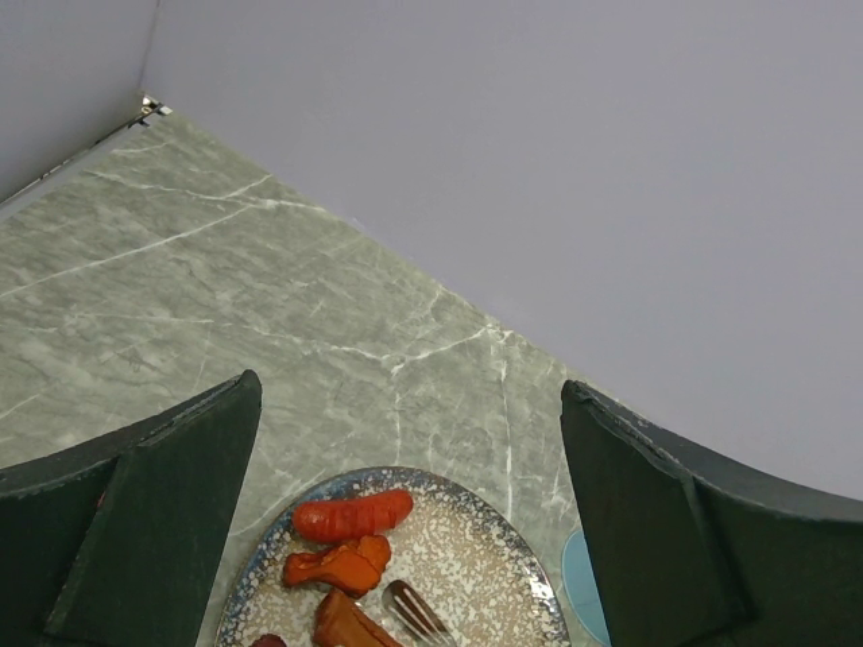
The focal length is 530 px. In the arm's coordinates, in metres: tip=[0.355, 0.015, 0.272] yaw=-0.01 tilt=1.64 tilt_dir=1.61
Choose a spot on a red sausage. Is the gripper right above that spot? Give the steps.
Red sausage: at (325, 522)
Where the gripper would land: (180, 614)
Error right in the picture ≈ 0.065 m
Error up in the picture ≈ 0.059 m
Picture right, in the arm's axes = (cos(yaw), sin(yaw)) = (cos(-0.01), sin(-0.01)) = (1.000, -0.010)
Picture up, in the arm's axes = (-sin(yaw), cos(yaw)) = (0.010, 1.000)
Move = error right × picture right + error up × picture up = 0.065 × (1.000, -0.010) + 0.059 × (0.010, 1.000) = (0.066, 0.058) m
Target = tip + move = (0.355, 0.015) + (0.066, 0.058) = (0.421, 0.073) m
Length of the move = √(0.066² + 0.058²) = 0.088 m
Lined up (within 0.02 m)? 0.088 ≥ 0.02, so no
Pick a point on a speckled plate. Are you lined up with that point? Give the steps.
Speckled plate: at (460, 553)
Where the gripper would land: (180, 614)
Error right in the picture ≈ 0.191 m
Error up in the picture ≈ 0.075 m
Picture right, in the arm's axes = (cos(yaw), sin(yaw)) = (cos(-0.01), sin(-0.01)) = (1.000, -0.010)
Picture up, in the arm's axes = (-sin(yaw), cos(yaw)) = (0.010, 1.000)
Move = error right × picture right + error up × picture up = 0.191 × (1.000, -0.010) + 0.075 × (0.010, 1.000) = (0.192, 0.073) m
Target = tip + move = (0.355, 0.015) + (0.192, 0.073) = (0.547, 0.088) m
Length of the move = √(0.192² + 0.073²) = 0.205 m
Lined up (within 0.02 m)? 0.205 ≥ 0.02, so no
